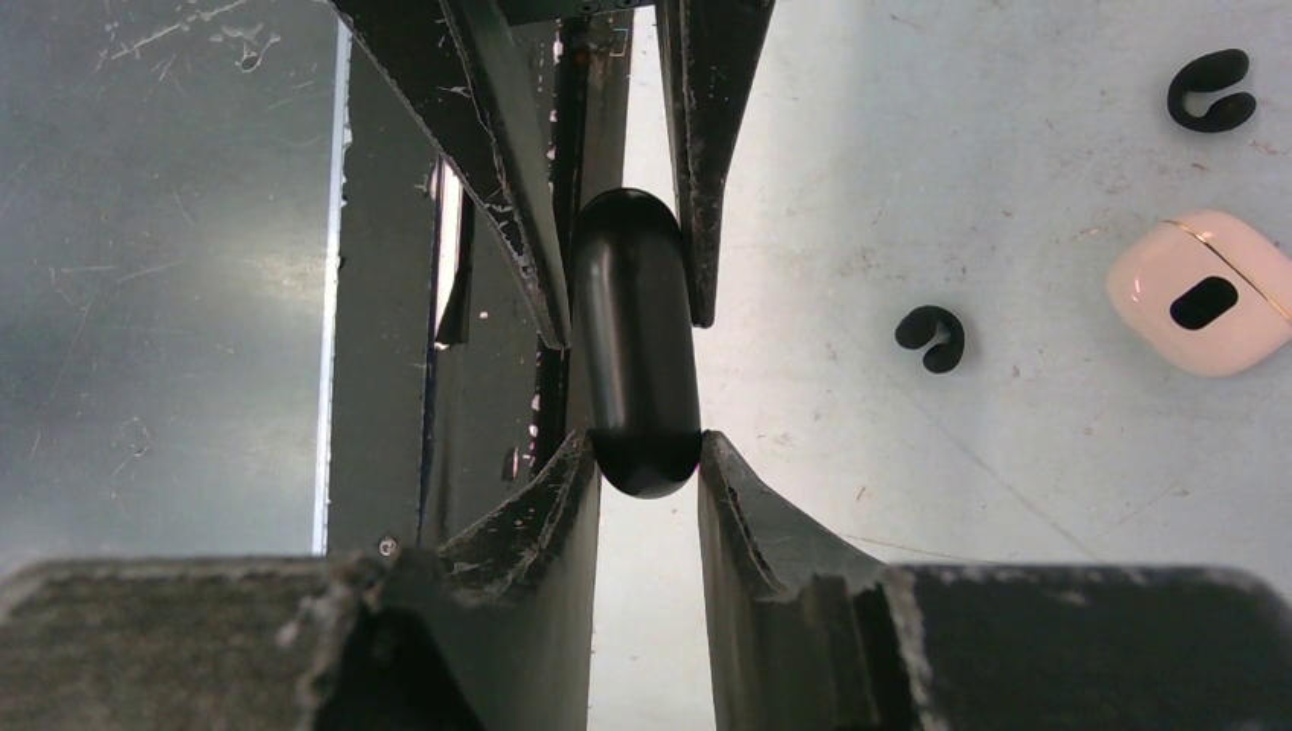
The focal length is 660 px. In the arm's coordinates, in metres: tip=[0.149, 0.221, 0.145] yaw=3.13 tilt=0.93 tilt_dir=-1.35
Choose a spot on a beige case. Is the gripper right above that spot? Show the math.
Beige case: at (1204, 259)
Where the gripper would land: (648, 445)
Offset right in the picture ≈ 0.154 m
Offset up in the picture ≈ 0.053 m
Picture right, in the arm's axes = (cos(yaw), sin(yaw)) = (cos(3.13), sin(3.13)) = (-1.000, 0.012)
Picture up, in the arm's axes = (-sin(yaw), cos(yaw)) = (-0.012, -1.000)
Move = offset right * picture right + offset up * picture up = 0.154 * (-1.000, 0.012) + 0.053 * (-0.012, -1.000) = (-0.155, -0.051) m
Goal = tip + move = (0.149, 0.221) + (-0.155, -0.051) = (-0.006, 0.170) m
Distance to move = sqrt((-0.155)^2 + (-0.051)^2) = 0.163 m
Lined up (within 0.02 m)? 0.163 >= 0.02, so no
